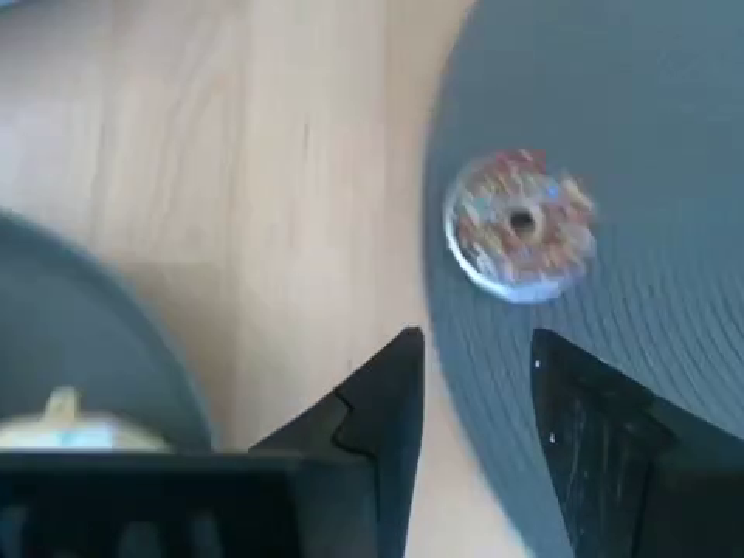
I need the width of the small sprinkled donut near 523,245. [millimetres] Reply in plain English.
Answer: Side to side, the width of the small sprinkled donut near 523,245 is about 50 millimetres.
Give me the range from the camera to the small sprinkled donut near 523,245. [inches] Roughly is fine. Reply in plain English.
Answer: The small sprinkled donut near 523,245 has a depth from the camera of 7 inches.
